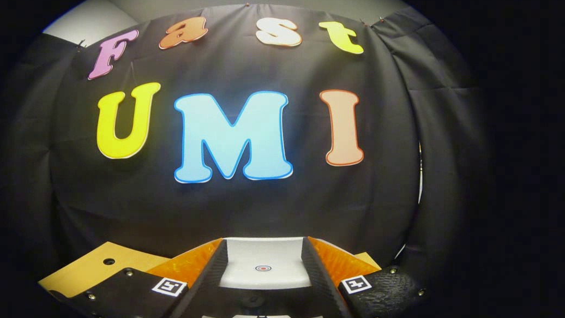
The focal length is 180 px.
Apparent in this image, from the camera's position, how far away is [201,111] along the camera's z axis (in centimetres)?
45.1

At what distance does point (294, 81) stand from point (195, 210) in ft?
1.826

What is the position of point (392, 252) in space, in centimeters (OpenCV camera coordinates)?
(56.7, 51.1, 61.4)

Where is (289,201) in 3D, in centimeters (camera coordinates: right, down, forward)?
(2.2, 14.8, 51.8)

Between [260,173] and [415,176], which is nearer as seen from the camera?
[260,173]

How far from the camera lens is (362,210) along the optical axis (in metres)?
0.584

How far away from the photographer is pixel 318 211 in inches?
21.37

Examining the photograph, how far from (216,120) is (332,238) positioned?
603 mm

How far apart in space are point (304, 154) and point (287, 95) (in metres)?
0.214

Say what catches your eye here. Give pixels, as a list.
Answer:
- table (83,271)
- open bin (262,271)

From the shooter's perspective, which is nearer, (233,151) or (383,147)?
(233,151)

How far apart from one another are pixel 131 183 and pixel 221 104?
0.416 m

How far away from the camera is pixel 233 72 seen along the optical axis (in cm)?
47.4

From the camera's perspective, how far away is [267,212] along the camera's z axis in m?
0.504

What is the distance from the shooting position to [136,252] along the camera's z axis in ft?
1.287

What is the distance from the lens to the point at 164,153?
43.2cm

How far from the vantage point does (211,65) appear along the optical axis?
1.503 feet

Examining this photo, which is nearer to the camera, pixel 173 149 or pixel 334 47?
pixel 173 149
